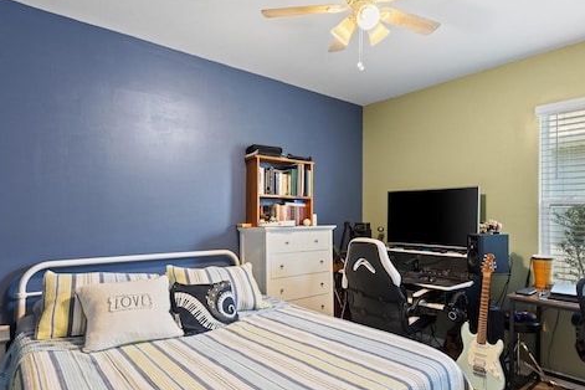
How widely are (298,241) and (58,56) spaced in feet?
7.07

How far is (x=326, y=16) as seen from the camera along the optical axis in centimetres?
255

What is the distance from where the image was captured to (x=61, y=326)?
2092 millimetres

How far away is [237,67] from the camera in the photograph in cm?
344

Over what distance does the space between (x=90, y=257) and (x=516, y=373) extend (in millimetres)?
3299

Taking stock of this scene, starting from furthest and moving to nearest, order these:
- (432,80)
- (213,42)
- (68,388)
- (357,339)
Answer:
(432,80) > (213,42) > (357,339) > (68,388)

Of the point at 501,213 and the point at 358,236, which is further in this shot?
the point at 358,236

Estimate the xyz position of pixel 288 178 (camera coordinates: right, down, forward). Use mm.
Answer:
(-28, -148, 3547)

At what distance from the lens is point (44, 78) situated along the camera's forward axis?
2560mm

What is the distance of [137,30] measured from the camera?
282cm

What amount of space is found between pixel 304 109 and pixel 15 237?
2.64 meters

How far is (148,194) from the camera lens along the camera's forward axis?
2922 mm

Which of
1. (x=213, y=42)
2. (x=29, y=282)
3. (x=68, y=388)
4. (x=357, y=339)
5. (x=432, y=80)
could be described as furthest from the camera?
(x=432, y=80)

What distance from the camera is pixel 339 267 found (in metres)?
3.84

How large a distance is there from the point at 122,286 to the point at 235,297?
0.71 m

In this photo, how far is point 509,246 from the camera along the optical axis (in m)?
3.15

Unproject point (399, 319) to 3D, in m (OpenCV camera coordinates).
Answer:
(0.76, 0.89, 2.61)

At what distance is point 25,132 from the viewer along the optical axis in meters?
2.48

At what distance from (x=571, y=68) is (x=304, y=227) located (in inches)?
94.8

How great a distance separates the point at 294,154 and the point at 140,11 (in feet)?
5.81

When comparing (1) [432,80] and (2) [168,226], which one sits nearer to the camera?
(2) [168,226]

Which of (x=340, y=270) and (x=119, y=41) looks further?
(x=340, y=270)

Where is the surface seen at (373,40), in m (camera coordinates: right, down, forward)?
(0.46, -0.87, 2.20)
